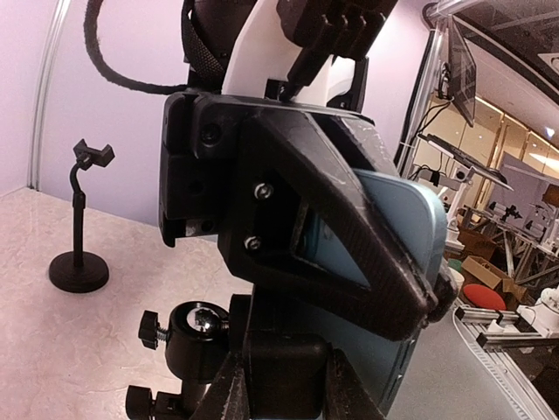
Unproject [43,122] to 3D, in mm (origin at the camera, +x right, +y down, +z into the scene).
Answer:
(-693, -258, 689)

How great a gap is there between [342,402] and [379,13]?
12.2 cm

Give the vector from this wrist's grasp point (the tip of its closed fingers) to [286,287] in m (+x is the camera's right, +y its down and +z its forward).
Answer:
(0.001, -0.025, 0.009)

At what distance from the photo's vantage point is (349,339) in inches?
3.78

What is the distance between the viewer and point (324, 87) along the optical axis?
138 mm

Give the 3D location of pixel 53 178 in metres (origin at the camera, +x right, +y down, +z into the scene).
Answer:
(-0.676, -0.097, 0.745)

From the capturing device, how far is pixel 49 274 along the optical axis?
41.1 cm

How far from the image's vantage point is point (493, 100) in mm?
3680

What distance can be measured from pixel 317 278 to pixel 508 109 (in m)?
5.237

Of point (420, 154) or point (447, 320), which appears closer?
point (447, 320)

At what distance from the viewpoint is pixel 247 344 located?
8.4 centimetres

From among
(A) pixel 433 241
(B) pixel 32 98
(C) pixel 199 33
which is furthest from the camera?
(B) pixel 32 98

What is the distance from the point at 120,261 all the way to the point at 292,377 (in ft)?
1.826

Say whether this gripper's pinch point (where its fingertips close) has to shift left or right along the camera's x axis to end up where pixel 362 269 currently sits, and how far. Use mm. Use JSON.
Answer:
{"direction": "right", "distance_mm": 20}

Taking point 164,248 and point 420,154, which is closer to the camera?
point 164,248

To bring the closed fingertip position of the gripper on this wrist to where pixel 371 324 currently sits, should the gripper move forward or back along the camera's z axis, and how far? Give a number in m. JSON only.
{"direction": "back", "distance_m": 0.017}

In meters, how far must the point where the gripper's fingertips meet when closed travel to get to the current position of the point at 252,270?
0.035

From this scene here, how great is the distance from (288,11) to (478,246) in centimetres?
407.4

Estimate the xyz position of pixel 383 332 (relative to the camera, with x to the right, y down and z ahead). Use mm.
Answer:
(27, 32, 74)

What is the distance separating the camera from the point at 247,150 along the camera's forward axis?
100mm

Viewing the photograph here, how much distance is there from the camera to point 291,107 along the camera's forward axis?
0.363 feet

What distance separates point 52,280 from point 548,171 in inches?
245.02

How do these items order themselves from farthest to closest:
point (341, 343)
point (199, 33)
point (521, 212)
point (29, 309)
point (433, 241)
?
point (521, 212), point (29, 309), point (199, 33), point (341, 343), point (433, 241)

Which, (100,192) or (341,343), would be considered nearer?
(341,343)

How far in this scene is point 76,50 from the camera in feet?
2.093

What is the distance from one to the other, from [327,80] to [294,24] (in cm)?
5.1

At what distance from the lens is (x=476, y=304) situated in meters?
1.579
